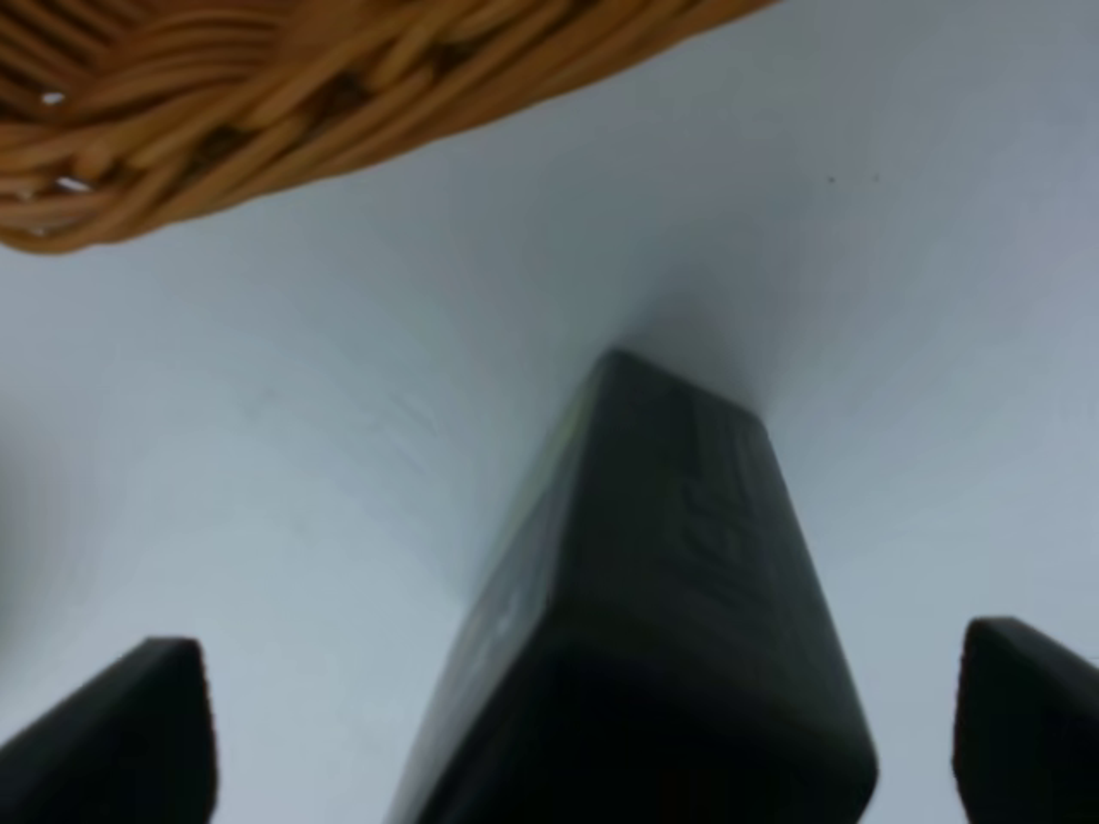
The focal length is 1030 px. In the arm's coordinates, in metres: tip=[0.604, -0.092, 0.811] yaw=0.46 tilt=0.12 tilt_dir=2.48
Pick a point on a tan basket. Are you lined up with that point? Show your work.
Tan basket: at (155, 112)
Where the gripper would land: (588, 684)
Error right in the image ≈ -0.045 m
Error up in the image ≈ 0.064 m
Image right, in the arm's axes = (cos(yaw), sin(yaw)) = (cos(0.46), sin(0.46)) = (0.896, 0.444)
Image up, in the arm's axes = (-sin(yaw), cos(yaw)) = (-0.444, 0.896)
Move = error right × image right + error up × image up = -0.045 × (0.896, 0.444) + 0.064 × (-0.444, 0.896) = (-0.069, 0.037) m
New position = tip + move = (0.604, -0.092) + (-0.069, 0.037) = (0.535, -0.055) m
Length of the move = √((-0.069)² + 0.037²) = 0.078 m
Lined up (within 0.02 m)? 0.078 ≥ 0.02, so no
